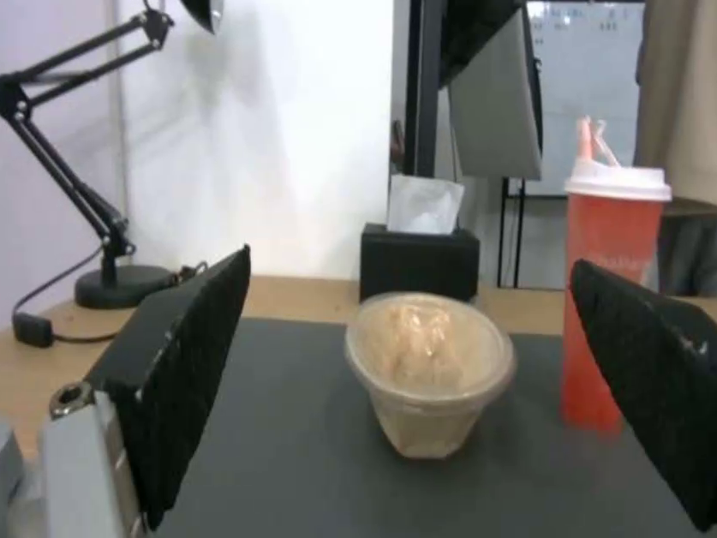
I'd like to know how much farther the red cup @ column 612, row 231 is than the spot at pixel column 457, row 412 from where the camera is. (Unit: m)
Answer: 0.05
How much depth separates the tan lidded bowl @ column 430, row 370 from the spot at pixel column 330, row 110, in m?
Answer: 0.40
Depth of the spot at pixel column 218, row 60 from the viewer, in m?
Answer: 0.82
